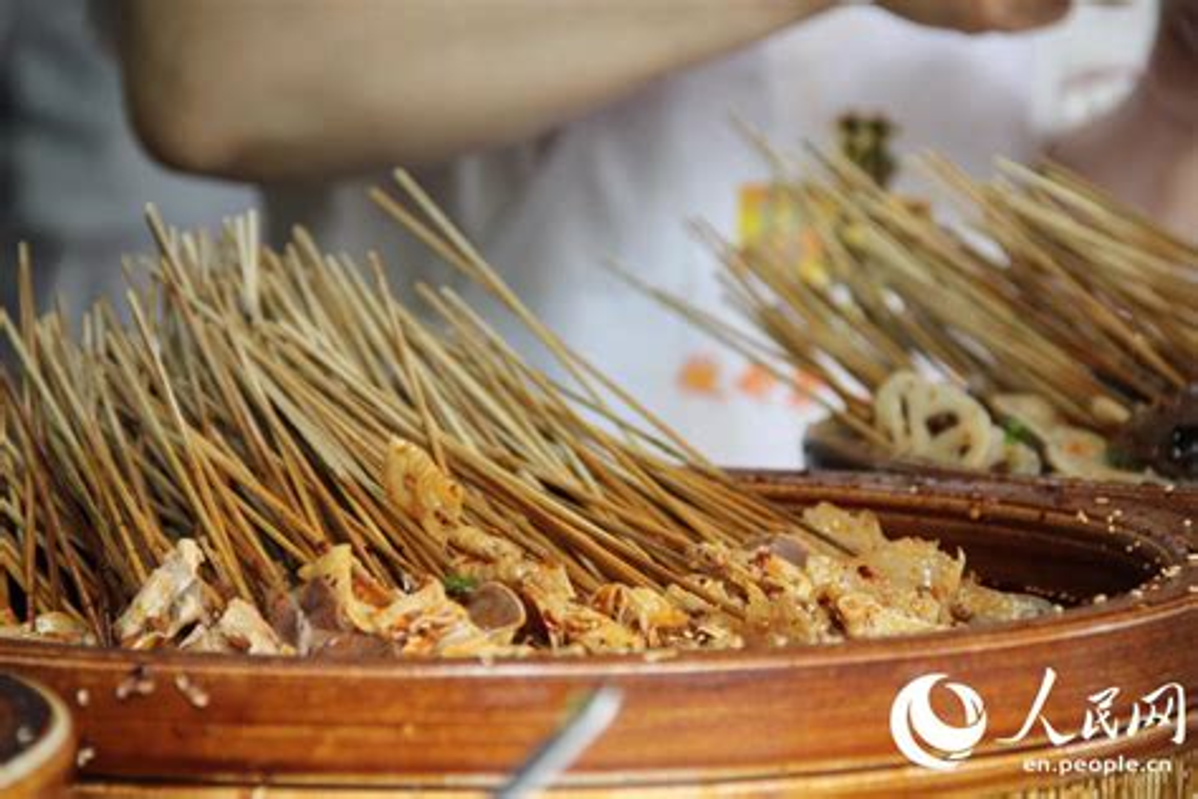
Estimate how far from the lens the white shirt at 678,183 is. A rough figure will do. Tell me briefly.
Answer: Approximately 1.8 metres.
